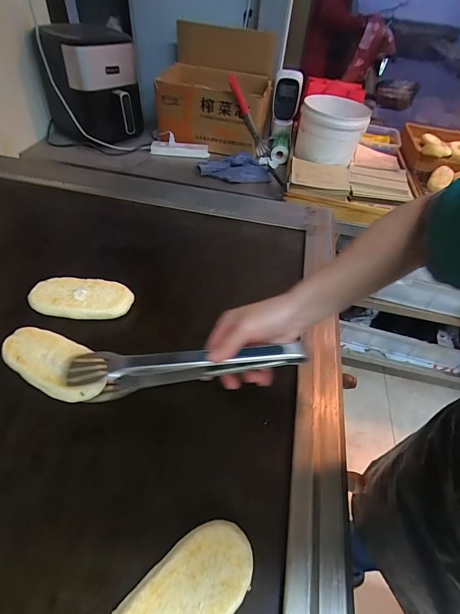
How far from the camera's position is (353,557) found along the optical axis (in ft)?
3.009

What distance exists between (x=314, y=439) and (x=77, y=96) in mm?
1278

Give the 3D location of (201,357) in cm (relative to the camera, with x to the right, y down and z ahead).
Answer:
(-3.3, 5.8, 37.5)

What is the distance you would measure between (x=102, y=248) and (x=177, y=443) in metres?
0.390

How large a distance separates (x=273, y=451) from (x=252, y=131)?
3.744ft

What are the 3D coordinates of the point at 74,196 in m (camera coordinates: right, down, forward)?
(-0.332, -0.236, 0.698)

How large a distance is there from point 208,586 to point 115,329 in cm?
31.7

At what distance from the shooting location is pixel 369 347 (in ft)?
4.671

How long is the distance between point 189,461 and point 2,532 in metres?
0.181

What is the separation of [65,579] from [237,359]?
0.822ft

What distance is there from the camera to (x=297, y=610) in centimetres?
29.3

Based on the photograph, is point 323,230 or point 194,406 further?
point 323,230

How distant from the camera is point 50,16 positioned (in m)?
1.295

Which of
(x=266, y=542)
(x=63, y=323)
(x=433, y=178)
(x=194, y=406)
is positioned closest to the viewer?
(x=266, y=542)

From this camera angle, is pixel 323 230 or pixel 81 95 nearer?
pixel 323 230

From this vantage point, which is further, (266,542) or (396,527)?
(396,527)

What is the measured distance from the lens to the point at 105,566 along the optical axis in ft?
0.954

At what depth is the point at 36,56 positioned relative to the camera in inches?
43.95

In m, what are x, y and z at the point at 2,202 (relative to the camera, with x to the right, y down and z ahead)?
(-0.456, -0.209, 0.655)

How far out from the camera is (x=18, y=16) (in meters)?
1.059

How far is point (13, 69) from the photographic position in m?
1.148

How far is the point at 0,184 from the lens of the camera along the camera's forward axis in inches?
27.59

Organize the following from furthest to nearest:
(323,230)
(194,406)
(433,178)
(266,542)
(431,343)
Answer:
(431,343) → (433,178) → (323,230) → (194,406) → (266,542)
